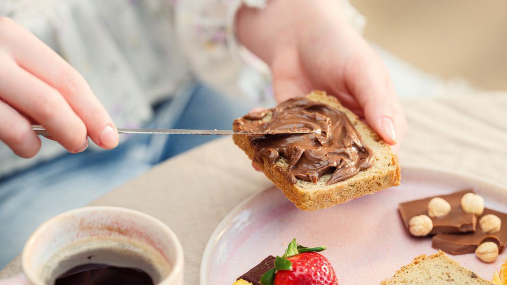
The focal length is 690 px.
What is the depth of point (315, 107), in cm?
48.4
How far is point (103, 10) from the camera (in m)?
0.62
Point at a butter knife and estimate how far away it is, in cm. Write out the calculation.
Position in the image: (175, 131)
Opposite edges: (32, 128), (314, 131)
Span in pixels = √((314 - 32)² + (131 - 128)²) = 282 px
Actual span ≈ 17.2 cm
Distance from the camera = focal length · actual span / span in pixels = 690 · 17.2 / 282 = 42.1 cm
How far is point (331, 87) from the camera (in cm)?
54.8
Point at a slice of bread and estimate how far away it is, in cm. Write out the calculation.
Position in the image: (342, 188)
Opposite edges: (260, 168), (398, 166)
Span in pixels = √((398 - 260)² + (168 - 166)²) = 138 px
Actual span ≈ 8.9 cm
Distance from the camera = focal length · actual span / span in pixels = 690 · 8.9 / 138 = 44.5 cm
